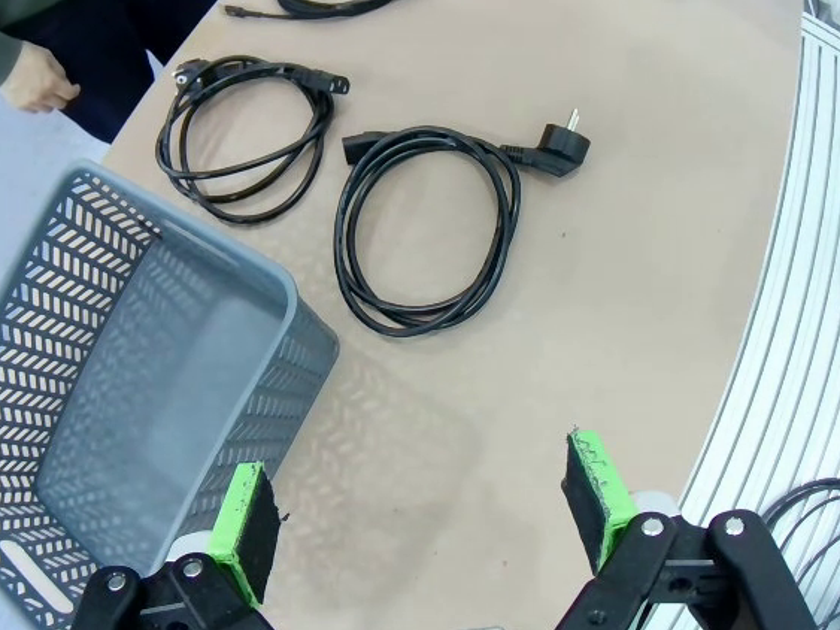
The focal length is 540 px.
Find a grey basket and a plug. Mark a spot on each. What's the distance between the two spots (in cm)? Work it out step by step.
Grey basket: at (152, 357), depth ≈ 41.3 cm
Plug: at (560, 151), depth ≈ 38.5 cm
Difference across the image ≈ 36.3 cm
Depth difference = 41.3 - 38.5 = 2.8 cm
Total distance = √(difference across the image² + depth difference²) = √(36.3² + 2.8²) = 36.4 cm
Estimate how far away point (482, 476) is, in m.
0.362
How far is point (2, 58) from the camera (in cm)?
54.2
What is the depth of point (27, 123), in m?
1.611
